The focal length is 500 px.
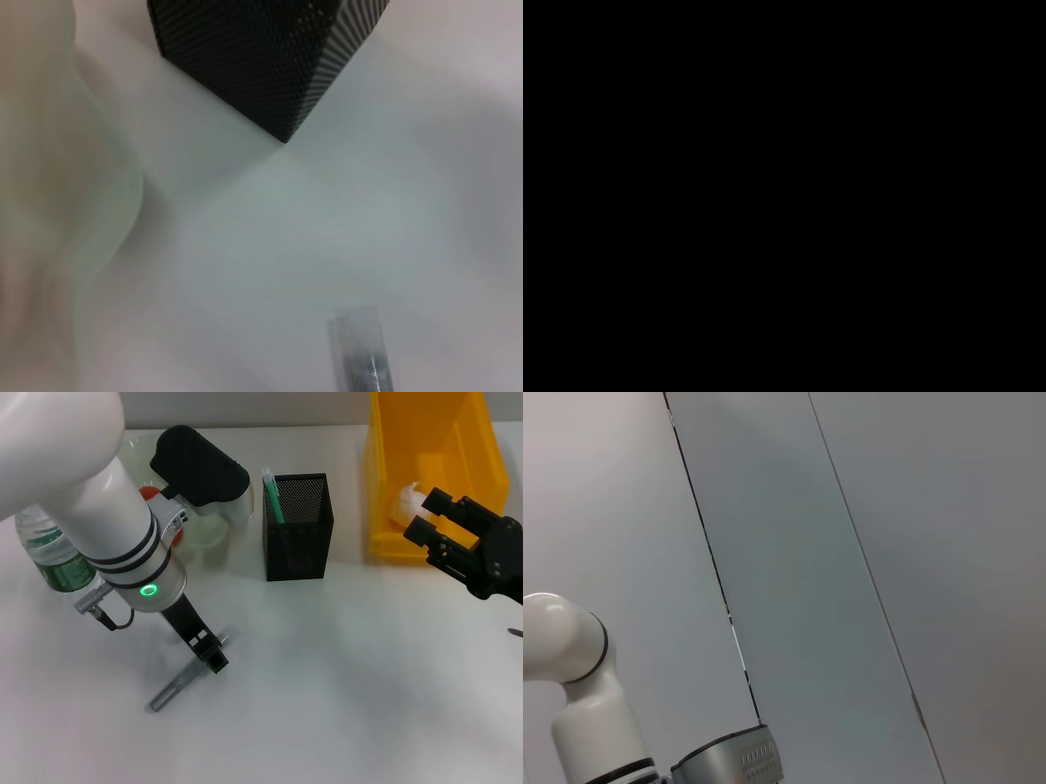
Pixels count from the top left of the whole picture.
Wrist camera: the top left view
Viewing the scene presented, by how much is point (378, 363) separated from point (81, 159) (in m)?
0.144

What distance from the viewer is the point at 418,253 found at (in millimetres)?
218

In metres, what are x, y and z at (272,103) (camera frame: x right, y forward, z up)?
(0.006, 0.198, 0.038)

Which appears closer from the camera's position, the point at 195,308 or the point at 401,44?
the point at 195,308

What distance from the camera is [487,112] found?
0.770ft

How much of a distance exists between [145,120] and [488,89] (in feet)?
0.528

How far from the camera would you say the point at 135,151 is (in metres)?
0.221

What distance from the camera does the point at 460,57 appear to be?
24.1cm

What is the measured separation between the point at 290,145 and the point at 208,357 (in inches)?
3.87

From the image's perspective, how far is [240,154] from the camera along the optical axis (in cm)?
22.3

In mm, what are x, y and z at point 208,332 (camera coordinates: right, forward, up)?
(-20, 206, -55)

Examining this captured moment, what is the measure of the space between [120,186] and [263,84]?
0.066 metres

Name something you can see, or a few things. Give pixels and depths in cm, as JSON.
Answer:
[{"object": "pen holder", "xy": [269, 56], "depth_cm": 17.1}, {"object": "knife", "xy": [359, 355], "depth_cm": 20.7}]

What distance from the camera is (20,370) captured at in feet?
0.618

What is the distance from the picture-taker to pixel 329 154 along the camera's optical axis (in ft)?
0.741

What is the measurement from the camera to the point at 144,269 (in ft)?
0.690
